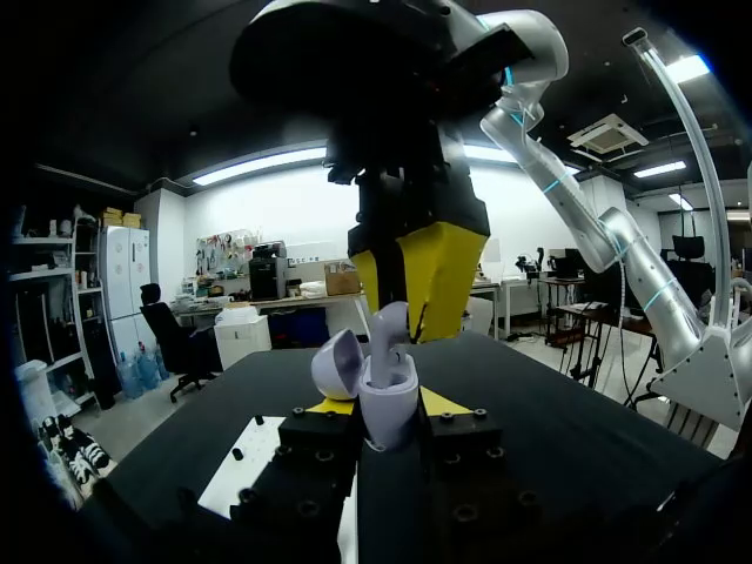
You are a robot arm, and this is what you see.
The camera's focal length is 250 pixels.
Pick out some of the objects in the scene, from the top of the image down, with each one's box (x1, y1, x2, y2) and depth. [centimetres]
black coffee machine: [249, 241, 288, 301]; 244.7 cm
cardboard box: [324, 261, 361, 296]; 239.8 cm

